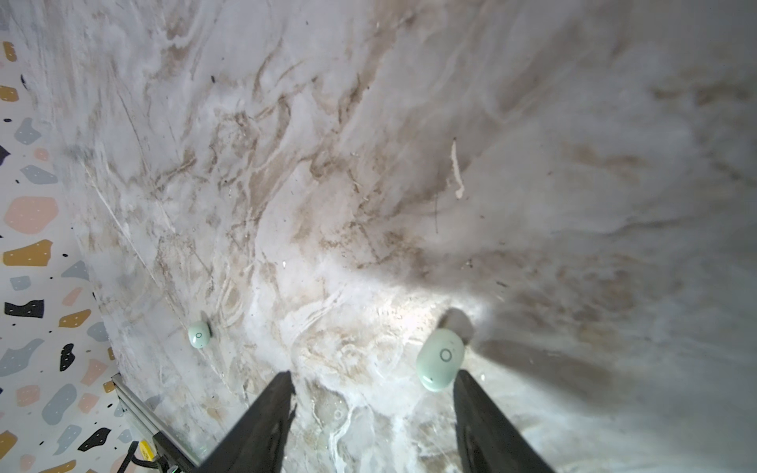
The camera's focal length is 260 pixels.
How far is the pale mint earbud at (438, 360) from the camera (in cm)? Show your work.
Actual span ≈ 2.3 cm
Endpoints: (425, 386), (454, 332)
Apparent span = √((454 - 425)² + (386 - 332)²) = 61 px
Depth = focal length × actual span / apparent span = 260 × 2.3 / 61 = 9.8 cm
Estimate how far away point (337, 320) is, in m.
0.144
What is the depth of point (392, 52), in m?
0.097
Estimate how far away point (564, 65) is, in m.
0.073
